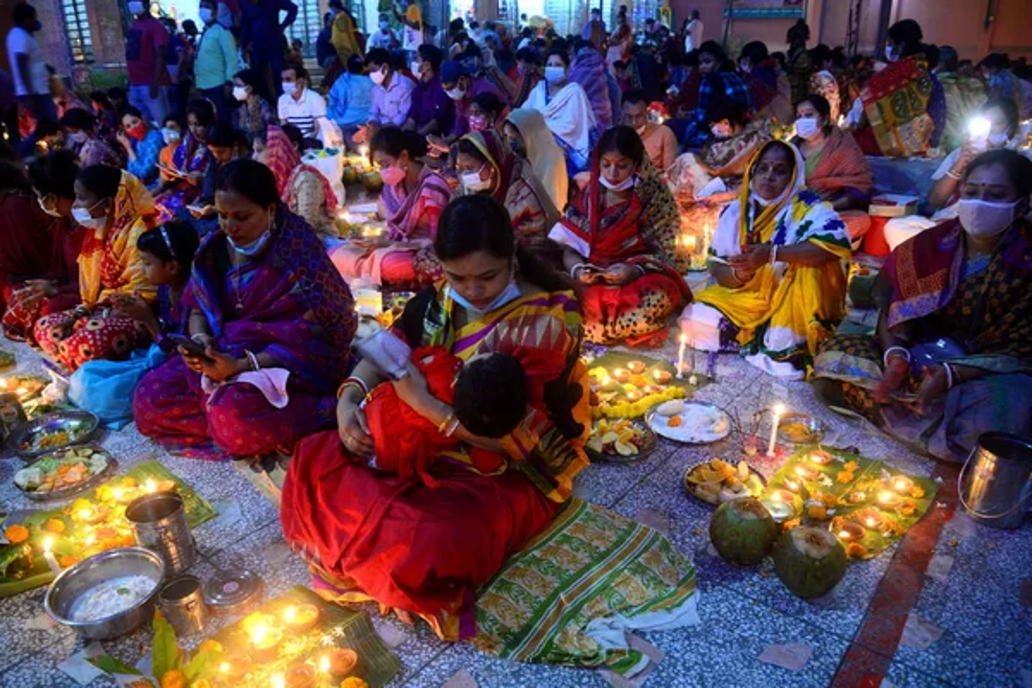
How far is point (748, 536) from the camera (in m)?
2.834
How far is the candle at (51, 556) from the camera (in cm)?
281.3
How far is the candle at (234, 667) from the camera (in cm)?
242.4
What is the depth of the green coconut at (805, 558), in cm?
266.2
